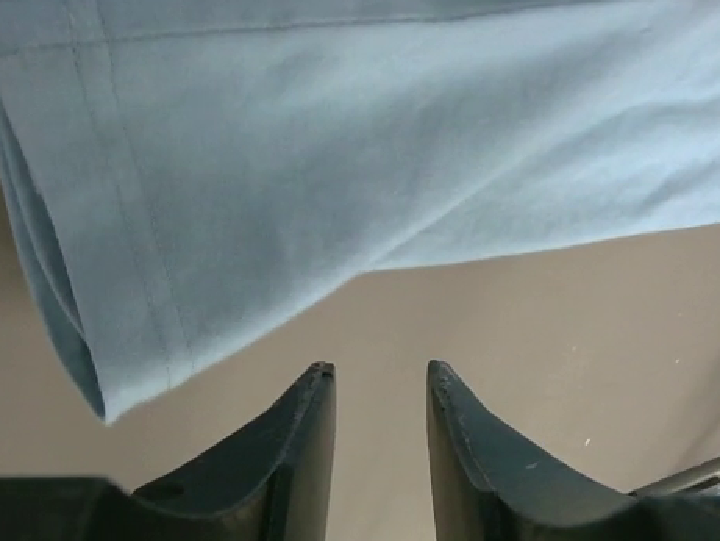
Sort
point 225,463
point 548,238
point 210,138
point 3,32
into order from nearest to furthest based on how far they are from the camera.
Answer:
point 225,463 → point 3,32 → point 210,138 → point 548,238

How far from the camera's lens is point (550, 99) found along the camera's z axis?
0.22m

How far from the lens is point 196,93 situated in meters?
0.16

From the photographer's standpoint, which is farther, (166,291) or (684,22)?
(684,22)

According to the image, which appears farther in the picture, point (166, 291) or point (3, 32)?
point (166, 291)

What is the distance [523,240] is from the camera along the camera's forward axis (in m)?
0.26

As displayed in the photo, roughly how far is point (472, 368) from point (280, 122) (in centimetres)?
18.0

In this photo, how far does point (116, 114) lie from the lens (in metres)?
0.15

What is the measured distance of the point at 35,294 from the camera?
6.54 inches

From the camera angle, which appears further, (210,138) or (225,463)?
(210,138)

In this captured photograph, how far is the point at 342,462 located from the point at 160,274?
0.541 feet

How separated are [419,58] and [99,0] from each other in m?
0.09

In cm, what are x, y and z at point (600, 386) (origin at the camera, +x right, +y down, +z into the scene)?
(16.3, 7.9, 40.4)

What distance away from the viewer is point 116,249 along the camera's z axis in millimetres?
172

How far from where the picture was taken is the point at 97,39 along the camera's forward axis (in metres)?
0.14

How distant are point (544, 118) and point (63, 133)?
15.5cm

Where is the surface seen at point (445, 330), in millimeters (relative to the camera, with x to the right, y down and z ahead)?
(39, 28, 277)

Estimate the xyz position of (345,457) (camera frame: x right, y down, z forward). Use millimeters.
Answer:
(-7, 94, 303)

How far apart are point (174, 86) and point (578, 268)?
0.22 meters

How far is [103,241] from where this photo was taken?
0.555 feet

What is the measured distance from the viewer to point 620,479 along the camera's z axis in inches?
22.00

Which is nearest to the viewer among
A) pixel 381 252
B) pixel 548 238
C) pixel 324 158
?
pixel 324 158

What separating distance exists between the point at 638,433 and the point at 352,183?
0.42 m
